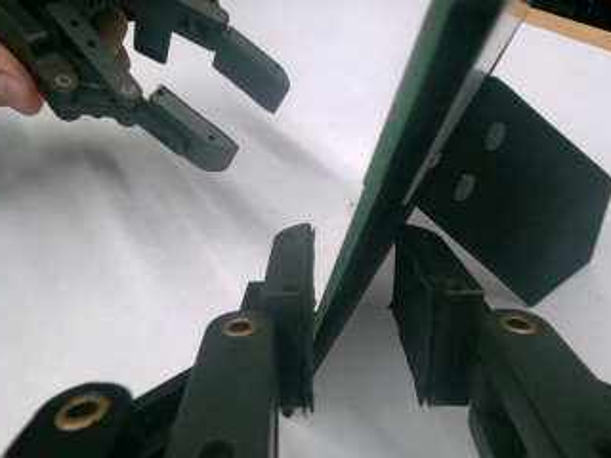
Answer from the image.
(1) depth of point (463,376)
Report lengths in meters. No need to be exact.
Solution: 0.08m
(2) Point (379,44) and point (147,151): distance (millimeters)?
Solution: 232mm
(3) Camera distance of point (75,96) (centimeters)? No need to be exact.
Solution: 16cm
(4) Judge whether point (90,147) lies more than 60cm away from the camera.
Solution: no
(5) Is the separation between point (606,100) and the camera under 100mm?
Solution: no
